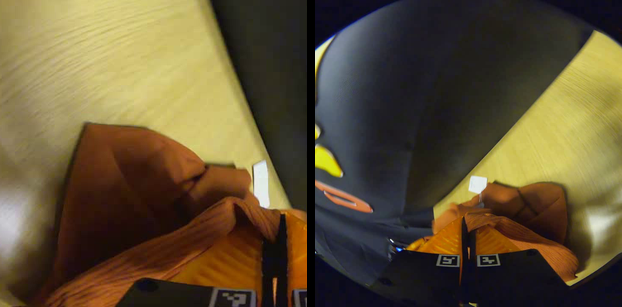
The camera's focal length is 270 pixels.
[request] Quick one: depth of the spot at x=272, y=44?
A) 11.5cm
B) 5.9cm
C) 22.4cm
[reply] C)
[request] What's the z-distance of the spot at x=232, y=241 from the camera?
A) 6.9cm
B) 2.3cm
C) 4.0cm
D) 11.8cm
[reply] D)
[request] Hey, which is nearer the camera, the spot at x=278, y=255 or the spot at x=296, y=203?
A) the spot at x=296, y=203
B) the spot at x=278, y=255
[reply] B)
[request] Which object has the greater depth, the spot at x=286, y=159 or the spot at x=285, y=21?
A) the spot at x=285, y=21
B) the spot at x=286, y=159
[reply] B)
